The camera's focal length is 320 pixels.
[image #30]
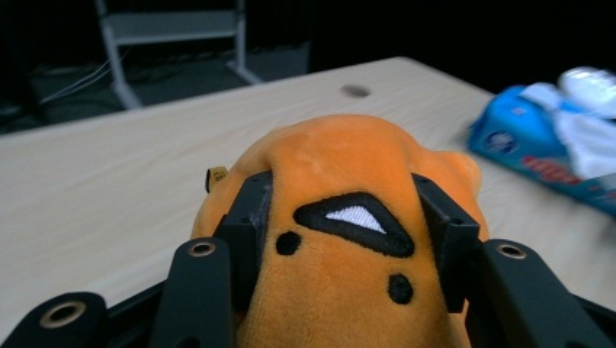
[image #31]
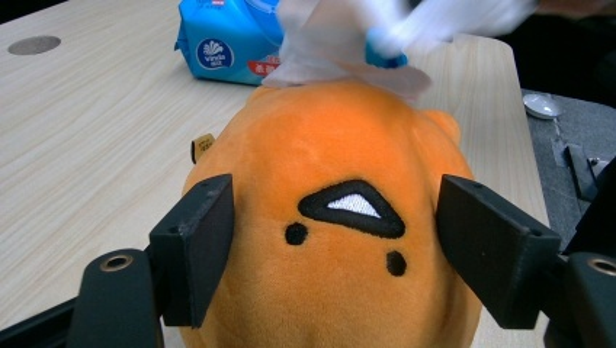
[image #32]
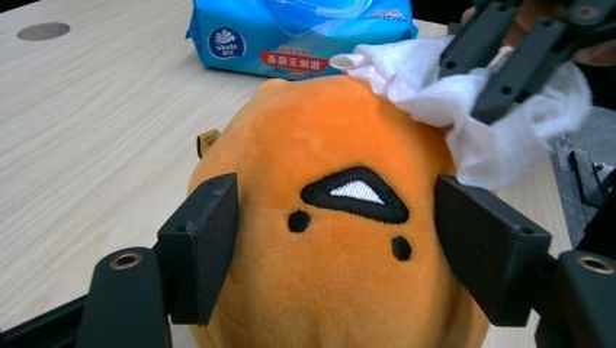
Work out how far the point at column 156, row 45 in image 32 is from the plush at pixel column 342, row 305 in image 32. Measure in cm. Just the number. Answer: 35.5
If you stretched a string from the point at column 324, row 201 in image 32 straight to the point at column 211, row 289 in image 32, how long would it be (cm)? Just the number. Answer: 3.5
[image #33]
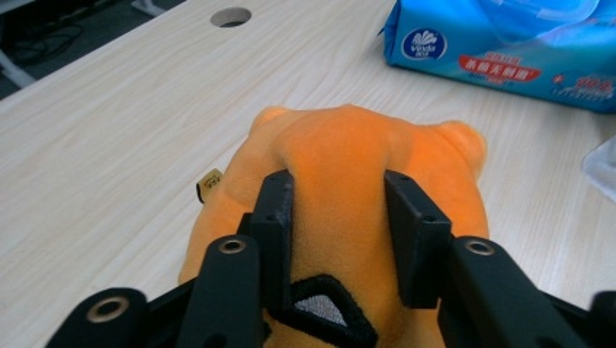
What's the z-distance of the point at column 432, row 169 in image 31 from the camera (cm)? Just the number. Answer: 10.1
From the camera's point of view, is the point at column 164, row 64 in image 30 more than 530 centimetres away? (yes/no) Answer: no
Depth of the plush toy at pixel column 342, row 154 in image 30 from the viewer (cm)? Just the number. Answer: 9.5
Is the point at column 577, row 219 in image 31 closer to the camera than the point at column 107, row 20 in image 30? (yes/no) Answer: yes
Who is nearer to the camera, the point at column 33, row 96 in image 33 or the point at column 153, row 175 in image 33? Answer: point at column 153, row 175 in image 33
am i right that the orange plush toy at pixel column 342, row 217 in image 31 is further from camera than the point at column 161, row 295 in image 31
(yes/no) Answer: yes
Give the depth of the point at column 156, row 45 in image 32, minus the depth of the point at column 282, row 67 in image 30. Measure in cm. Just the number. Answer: -206.0
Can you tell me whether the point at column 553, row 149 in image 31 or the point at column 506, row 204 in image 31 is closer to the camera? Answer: point at column 506, row 204 in image 31
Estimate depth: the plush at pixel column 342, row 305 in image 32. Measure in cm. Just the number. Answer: 7.7
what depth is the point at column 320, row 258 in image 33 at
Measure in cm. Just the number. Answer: 9.1
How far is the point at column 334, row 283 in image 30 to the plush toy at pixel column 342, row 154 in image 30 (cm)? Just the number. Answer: 3.9
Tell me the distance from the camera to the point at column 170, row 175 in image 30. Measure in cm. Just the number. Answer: 31.3
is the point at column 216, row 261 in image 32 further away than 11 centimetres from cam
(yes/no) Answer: no
